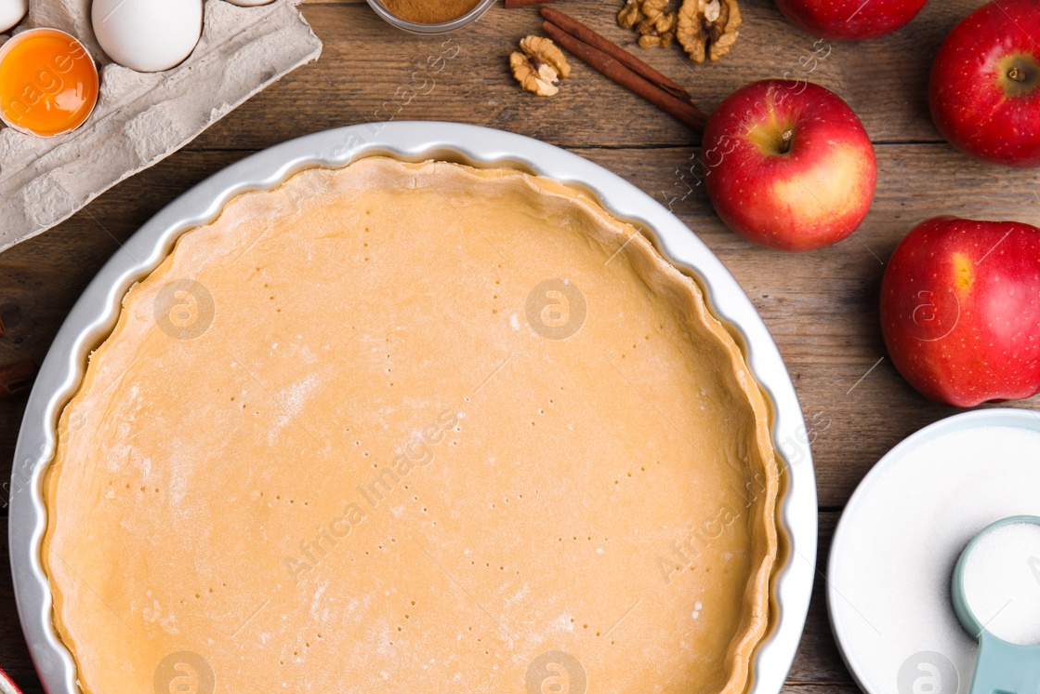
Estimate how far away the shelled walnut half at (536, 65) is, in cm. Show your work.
Edge pixels: (509, 56), (558, 91)
Real size ~ 2.5 cm
Apparent size = sqrt((558 - 509)**2 + (91 - 56)**2) = 60 px
Focal length ~ 2190 px
Distance = focal length * real size / apparent size = 2190 * 2.5 / 60 = 91.2 cm
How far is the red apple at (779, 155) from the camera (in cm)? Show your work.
Edge pixels: (701, 160), (876, 160)
Real size ~ 7.3 cm
Apparent size = 876 - 701 = 175 px
Distance = focal length * real size / apparent size = 2190 * 7.3 / 175 = 91.4 cm
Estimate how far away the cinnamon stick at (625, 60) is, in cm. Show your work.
Edge pixels: (541, 8), (690, 97)
Real size ~ 7.4 cm
Apparent size = sqrt((690 - 541)**2 + (97 - 8)**2) = 174 px
Distance = focal length * real size / apparent size = 2190 * 7.4 / 174 = 93.1 cm
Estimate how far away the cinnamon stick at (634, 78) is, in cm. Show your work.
Edge pixels: (542, 24), (706, 124)
Real size ~ 8.2 cm
Apparent size = sqrt((706 - 542)**2 + (124 - 24)**2) = 192 px
Distance = focal length * real size / apparent size = 2190 * 8.2 / 192 = 93.5 cm
